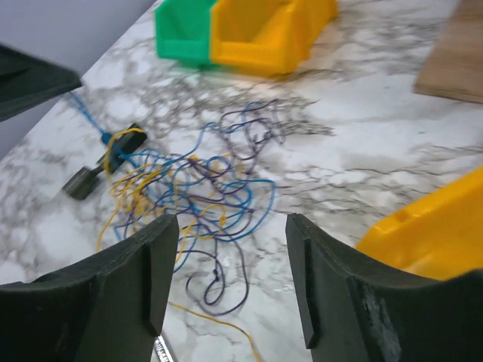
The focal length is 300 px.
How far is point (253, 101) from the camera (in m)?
0.38
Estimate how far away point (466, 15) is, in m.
0.32
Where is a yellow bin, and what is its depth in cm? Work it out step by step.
Location: (266, 37)
Opposite edges: (210, 36), (317, 36)
Size in pixels = 317 - 210 = 107 px
Actual size: about 14.3 cm
Depth = focal length * actual size / size in pixels = 300 * 14.3 / 107 = 40.1 cm
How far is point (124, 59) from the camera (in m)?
0.58
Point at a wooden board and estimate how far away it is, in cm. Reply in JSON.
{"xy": [451, 72], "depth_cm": 28.8}
